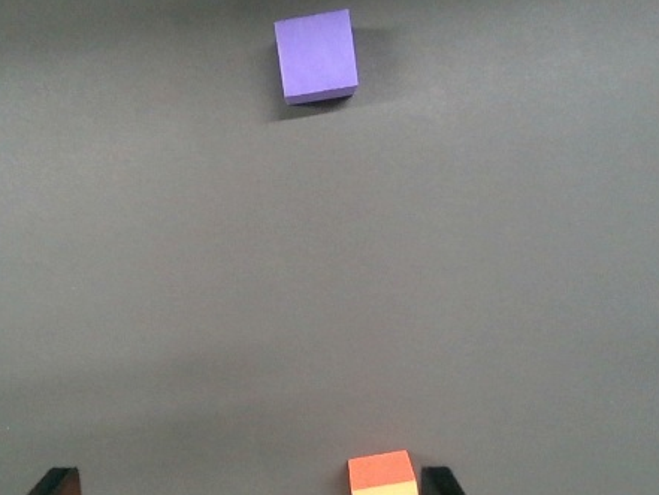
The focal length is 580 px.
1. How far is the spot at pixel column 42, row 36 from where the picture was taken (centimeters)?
approx. 52.7 centimeters
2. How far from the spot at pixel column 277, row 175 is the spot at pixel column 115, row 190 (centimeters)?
approx. 15.6 centimeters
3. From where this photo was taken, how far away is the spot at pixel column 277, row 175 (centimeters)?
approx. 54.7 centimeters
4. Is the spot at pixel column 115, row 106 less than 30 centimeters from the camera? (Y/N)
N
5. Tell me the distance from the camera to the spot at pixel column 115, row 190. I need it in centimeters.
approx. 54.4 centimeters
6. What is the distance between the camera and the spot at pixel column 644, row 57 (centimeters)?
approx. 54.3 centimeters
